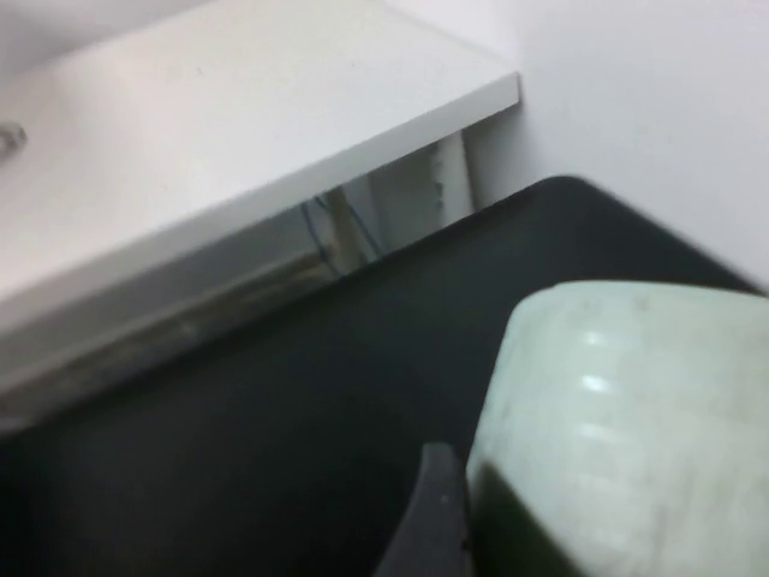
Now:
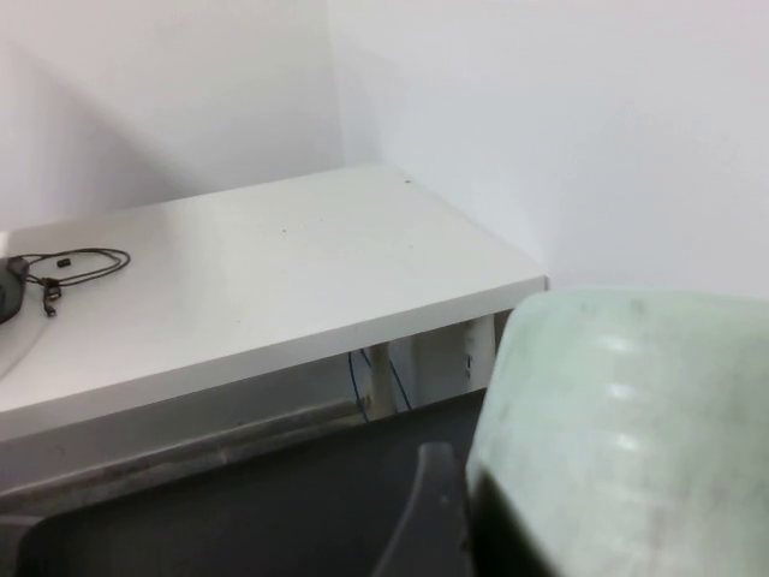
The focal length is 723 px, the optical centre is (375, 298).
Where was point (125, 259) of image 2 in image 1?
[18, 134]
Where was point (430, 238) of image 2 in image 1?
[373, 52]
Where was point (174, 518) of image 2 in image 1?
[135, 424]
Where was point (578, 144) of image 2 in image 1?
out of view
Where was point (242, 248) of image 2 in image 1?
[152, 100]
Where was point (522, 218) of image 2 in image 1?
[480, 4]
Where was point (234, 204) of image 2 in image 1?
[135, 50]
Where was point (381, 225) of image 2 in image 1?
[312, 46]
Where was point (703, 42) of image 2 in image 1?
out of view
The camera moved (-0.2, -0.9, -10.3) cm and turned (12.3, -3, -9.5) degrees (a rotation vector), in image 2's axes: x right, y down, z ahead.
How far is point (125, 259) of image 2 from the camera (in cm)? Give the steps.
Same point in image 1: (18, 134)
Lens distortion: small
With the camera's turn undone = (18, 134) rotated by (-12.3, 3, 9.5) degrees = (92, 243)
Disparity in x = 92 - 125 = -33 px
Pixels from centre = 92 - 375 = -283 px
Depth = (focal length × move right - pixels from centre × move ahead) / disparity = (723 × (-0.2) - (-283) × (-10.3)) / (-33) = (-144.6 - 2914.9) / (-33) = -3059.5 / (-33) = 92.7 cm
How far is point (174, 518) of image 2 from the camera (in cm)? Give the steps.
Same point in image 1: (135, 424)
Lens distortion: small
With the camera's turn undone = (135, 424) rotated by (-12.3, 3, 9.5) degrees = (133, 547)
Disparity in x = 133 - 174 = -41 px
Pixels from centre = 133 - 375 = -242 px
Depth = (focal length × move right - pixels from centre × move ahead) / disparity = (723 × (-0.2) - (-242) × (-10.3)) / (-41) = (-144.6 - 2492.6) / (-41) = -2637.2 / (-41) = 64.3 cm
